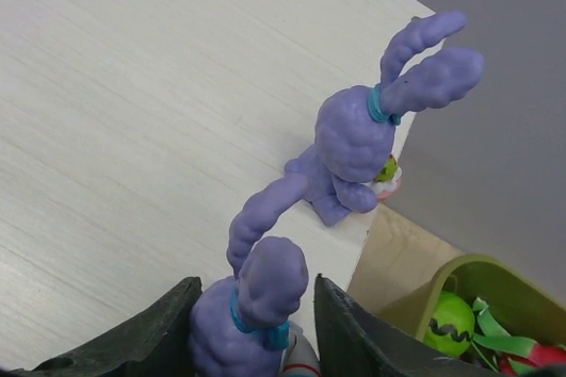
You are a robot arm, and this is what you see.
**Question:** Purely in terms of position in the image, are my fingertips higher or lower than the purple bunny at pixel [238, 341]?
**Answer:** higher

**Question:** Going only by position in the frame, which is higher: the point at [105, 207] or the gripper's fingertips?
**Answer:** the point at [105, 207]

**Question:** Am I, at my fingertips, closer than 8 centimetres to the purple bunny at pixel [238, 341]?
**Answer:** yes

